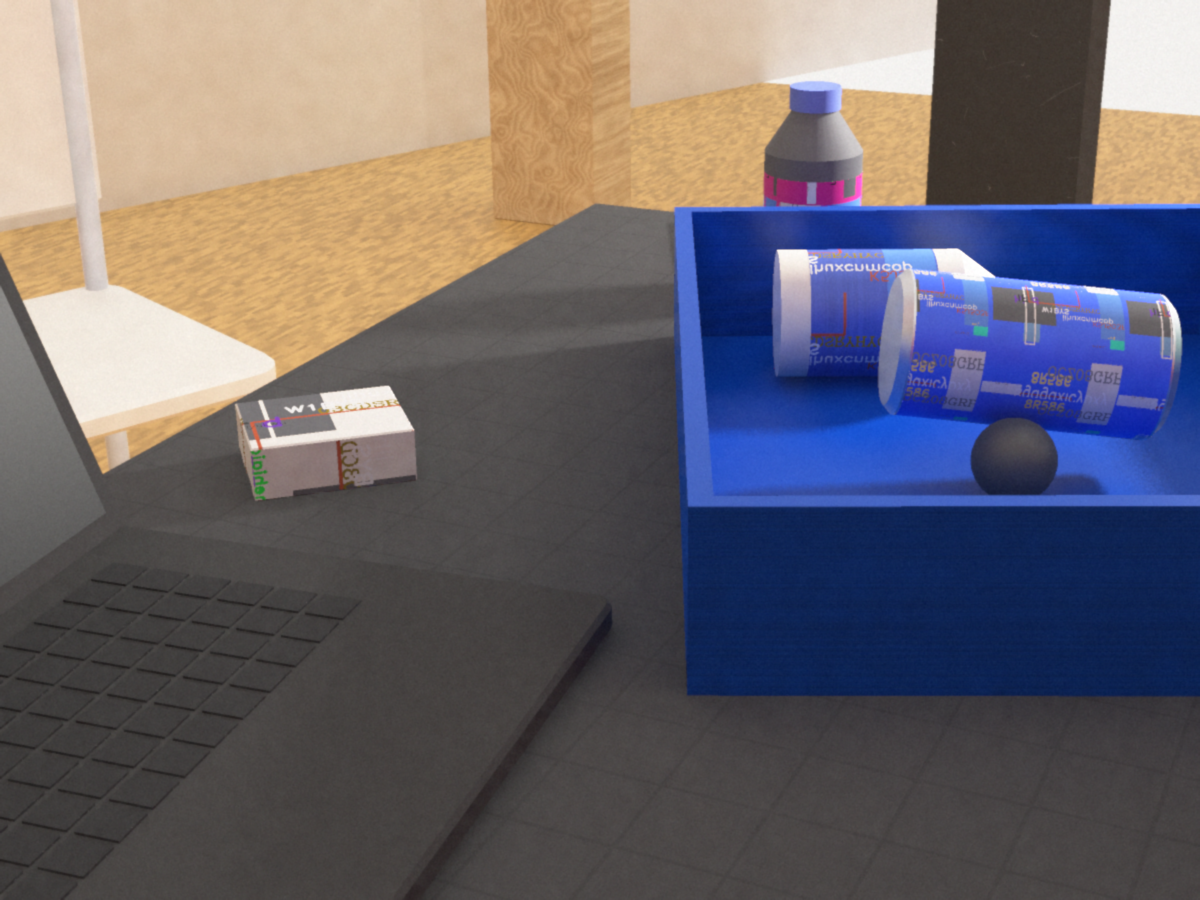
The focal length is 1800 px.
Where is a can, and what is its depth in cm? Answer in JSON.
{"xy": [1029, 354], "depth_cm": 77.9}
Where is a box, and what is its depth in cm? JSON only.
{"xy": [325, 443], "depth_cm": 81.5}
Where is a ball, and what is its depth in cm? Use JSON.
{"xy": [1014, 458], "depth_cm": 77.5}
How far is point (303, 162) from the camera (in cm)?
471.0
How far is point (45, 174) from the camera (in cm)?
215.9
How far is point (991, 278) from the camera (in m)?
0.802
